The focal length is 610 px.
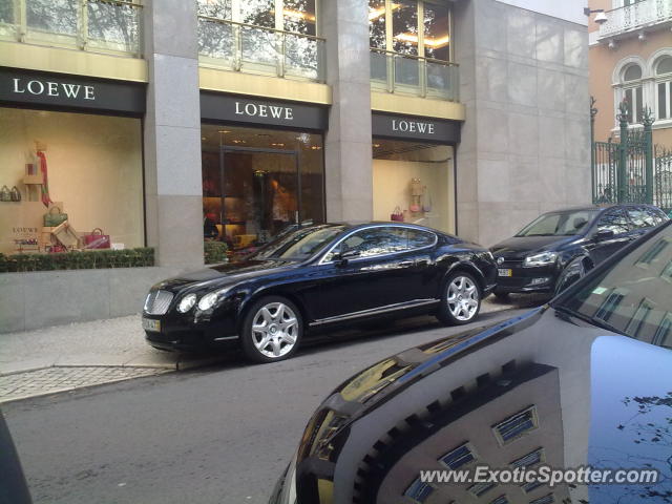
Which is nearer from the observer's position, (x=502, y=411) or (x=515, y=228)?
(x=502, y=411)

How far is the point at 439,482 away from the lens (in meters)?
1.55

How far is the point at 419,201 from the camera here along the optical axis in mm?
17047

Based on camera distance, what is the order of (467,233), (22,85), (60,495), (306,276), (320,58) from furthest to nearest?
(467,233) > (320,58) > (22,85) > (306,276) > (60,495)

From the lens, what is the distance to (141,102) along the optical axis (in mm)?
12008

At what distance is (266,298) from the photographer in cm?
730

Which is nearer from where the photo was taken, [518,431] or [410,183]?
[518,431]

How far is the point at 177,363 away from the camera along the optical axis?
741 centimetres

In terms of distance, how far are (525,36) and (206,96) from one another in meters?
10.4

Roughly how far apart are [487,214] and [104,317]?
10.7 m

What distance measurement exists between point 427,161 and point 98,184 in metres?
9.05

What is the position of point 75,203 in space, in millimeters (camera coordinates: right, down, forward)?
(-5092, -953, 11883)

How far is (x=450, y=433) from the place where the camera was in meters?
1.72

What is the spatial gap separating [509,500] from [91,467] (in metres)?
3.65

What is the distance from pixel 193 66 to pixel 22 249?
4.78 metres

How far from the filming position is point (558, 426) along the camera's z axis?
167 cm

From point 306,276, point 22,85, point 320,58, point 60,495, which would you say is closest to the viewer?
point 60,495

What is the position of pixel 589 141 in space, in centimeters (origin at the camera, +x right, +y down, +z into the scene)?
(829, -362, 1991)

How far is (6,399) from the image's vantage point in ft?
21.0

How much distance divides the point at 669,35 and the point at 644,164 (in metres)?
12.9

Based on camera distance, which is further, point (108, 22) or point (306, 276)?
point (108, 22)

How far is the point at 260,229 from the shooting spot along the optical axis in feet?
45.6

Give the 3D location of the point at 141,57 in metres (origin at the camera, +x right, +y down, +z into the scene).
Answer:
(-3.86, -3.86, 12.06)
